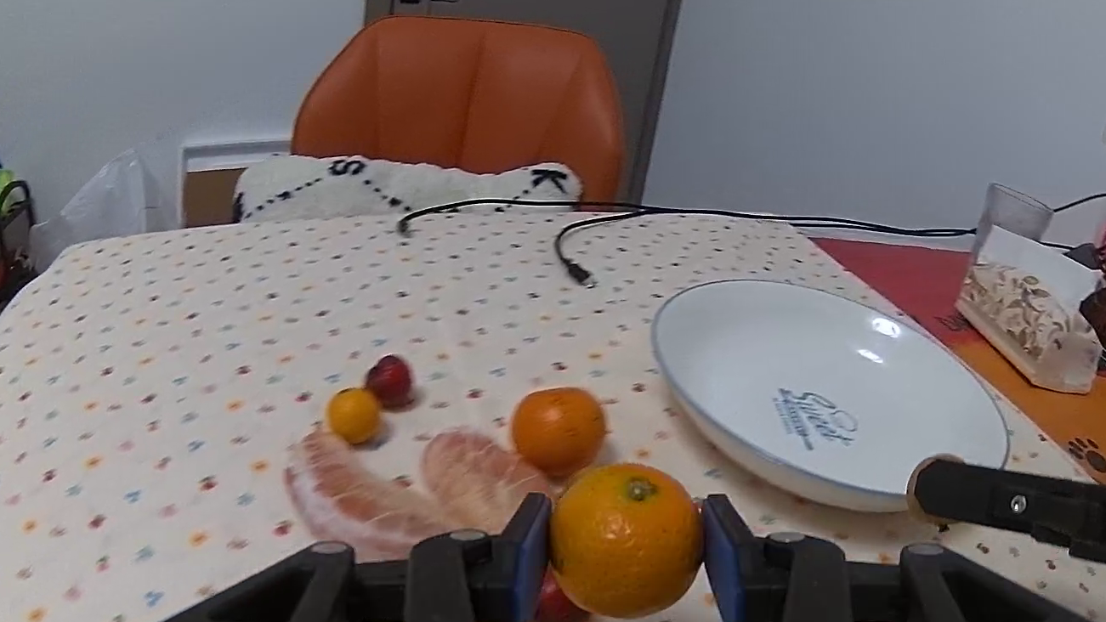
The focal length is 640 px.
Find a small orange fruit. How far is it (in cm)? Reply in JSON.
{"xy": [625, 536], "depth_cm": 13.0}
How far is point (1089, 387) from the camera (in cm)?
46.3
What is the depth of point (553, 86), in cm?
83.7
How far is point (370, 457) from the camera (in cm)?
26.1
